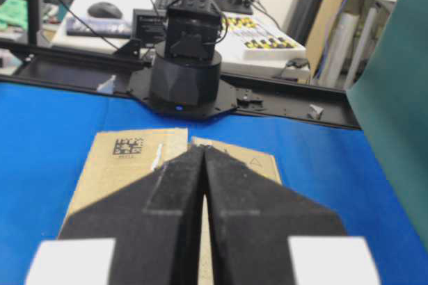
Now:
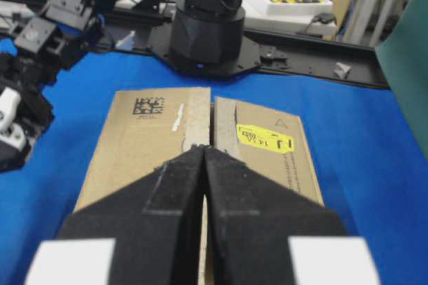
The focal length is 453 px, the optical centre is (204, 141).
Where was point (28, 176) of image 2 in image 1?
[8, 217]
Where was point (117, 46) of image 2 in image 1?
[99, 89]
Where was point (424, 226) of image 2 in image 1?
[396, 260]
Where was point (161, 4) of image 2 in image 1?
[141, 50]
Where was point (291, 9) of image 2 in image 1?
[266, 54]
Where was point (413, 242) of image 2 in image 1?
[386, 276]
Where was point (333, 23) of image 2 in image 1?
[306, 67]
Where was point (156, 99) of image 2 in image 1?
[136, 140]
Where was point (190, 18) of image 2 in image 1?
[169, 63]
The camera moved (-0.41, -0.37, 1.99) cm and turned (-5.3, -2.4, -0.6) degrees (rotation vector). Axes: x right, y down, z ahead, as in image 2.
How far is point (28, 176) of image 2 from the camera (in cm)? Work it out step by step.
Match in image 1: (8, 217)
Lens distortion: small
Without the rotation = (8, 217) rotated by (5.3, 2.4, 0.6) degrees = (32, 172)
Parallax in x = 32 - 28 = 4 px, too small to triangulate
Depth by eye: about 51.3 cm
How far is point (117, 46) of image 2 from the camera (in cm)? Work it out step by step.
Match in image 1: (99, 89)
Lens distortion: small
Without the rotation = (99, 89) rotated by (5.3, 2.4, 0.6) degrees = (118, 46)
Parallax in x = 118 - 117 = 1 px, too small to triangulate
Depth by eye: about 77.6 cm
